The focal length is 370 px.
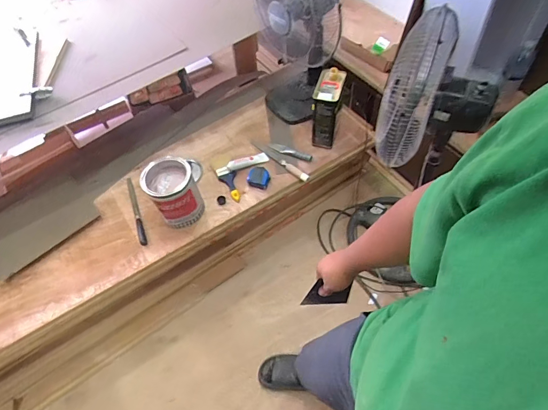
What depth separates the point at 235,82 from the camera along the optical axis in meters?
1.587

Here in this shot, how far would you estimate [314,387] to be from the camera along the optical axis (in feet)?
2.475

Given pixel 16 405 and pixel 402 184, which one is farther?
pixel 402 184

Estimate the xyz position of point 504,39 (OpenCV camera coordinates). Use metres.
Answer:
(0.703, -0.506, 1.122)

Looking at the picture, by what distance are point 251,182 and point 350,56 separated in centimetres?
64.6

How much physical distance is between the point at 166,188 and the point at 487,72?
1131 mm

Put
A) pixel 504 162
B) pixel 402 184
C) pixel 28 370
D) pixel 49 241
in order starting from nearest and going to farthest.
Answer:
pixel 504 162
pixel 28 370
pixel 49 241
pixel 402 184

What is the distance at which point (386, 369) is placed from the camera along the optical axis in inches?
14.22

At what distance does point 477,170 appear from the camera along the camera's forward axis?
0.754 feet

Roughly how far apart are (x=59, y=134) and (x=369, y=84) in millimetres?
1333

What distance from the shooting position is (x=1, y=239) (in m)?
1.246

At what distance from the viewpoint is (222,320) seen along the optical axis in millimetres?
1371

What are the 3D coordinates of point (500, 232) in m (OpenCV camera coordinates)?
(0.131, 0.016, 0.213)

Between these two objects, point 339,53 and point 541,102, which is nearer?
point 541,102

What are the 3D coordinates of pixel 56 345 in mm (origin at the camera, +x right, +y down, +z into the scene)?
(-724, 467, 1215)

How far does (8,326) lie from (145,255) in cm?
43.9

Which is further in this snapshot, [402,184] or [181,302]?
[402,184]

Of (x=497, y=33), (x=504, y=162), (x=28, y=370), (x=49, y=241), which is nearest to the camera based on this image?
(x=504, y=162)

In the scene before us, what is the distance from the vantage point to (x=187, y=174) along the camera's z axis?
3.930ft

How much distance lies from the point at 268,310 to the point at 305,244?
0.309m

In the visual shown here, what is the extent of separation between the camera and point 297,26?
3.988 feet

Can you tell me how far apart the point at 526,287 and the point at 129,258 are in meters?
1.179

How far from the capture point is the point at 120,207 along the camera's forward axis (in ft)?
4.276
